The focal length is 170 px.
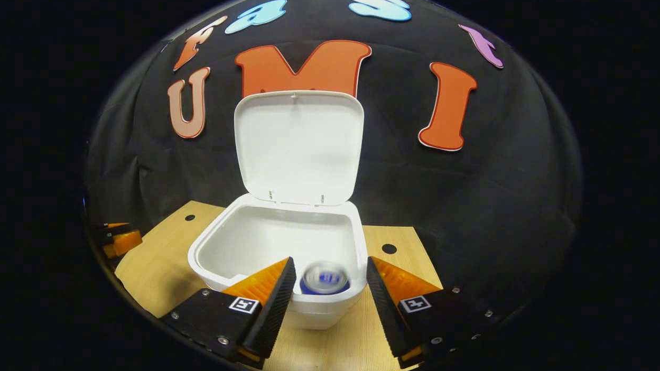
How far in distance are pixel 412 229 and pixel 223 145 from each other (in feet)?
2.544

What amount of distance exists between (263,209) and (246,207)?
30 mm

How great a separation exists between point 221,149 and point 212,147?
0.137 feet

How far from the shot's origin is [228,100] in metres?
0.355

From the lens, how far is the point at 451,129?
1.120 feet

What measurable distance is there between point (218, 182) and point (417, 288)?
0.686 metres

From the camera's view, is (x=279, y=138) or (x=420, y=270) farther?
(x=420, y=270)

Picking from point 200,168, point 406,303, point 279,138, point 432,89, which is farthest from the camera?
point 200,168

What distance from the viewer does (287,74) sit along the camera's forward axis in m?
0.310

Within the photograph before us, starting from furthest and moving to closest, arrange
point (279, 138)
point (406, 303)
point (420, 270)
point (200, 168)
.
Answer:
point (200, 168) → point (420, 270) → point (279, 138) → point (406, 303)

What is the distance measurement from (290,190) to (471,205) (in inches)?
23.60

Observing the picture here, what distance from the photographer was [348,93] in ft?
1.098

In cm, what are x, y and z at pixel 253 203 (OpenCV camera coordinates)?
(-13.0, 3.5, 26.6)

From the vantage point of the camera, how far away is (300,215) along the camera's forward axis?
277mm

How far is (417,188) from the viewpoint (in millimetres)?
477

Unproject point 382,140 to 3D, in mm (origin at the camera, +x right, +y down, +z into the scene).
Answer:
(133, -129, 403)

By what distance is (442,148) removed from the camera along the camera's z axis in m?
0.383

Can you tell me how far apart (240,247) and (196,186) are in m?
0.593

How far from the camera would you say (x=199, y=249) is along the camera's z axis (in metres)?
0.141

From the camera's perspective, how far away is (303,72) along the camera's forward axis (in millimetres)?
307

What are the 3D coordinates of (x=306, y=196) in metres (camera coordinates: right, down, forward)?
(-0.038, 0.020, 0.272)

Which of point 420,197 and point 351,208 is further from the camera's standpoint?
point 420,197

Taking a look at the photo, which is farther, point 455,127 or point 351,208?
point 455,127
